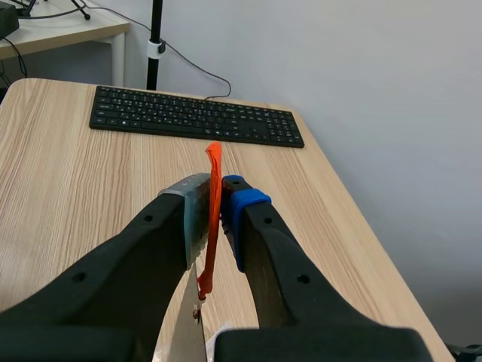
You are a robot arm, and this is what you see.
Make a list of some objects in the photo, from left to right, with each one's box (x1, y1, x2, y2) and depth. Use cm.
- white table: [0, 0, 130, 87]; 62.0 cm
- black keyboard: [90, 86, 304, 148]; 51.9 cm
- black metal pole: [147, 0, 163, 90]; 63.8 cm

